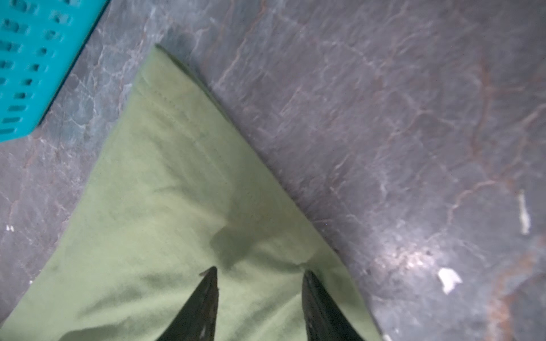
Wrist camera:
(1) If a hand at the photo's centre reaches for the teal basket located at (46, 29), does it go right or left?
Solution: left
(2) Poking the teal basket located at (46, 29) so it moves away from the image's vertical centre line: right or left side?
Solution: right
